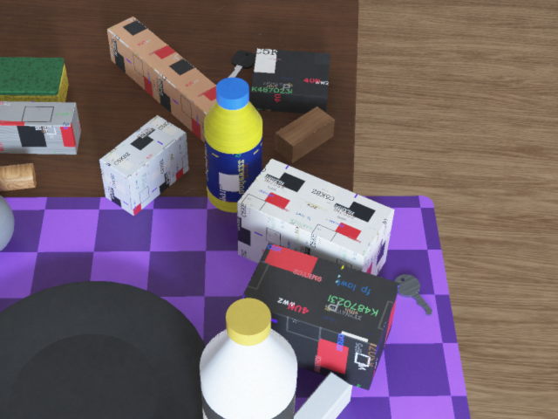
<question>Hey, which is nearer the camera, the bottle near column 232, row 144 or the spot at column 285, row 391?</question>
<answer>the spot at column 285, row 391</answer>
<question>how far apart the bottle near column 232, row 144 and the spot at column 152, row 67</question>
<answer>~196 mm</answer>
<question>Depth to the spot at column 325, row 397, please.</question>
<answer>~800 mm</answer>
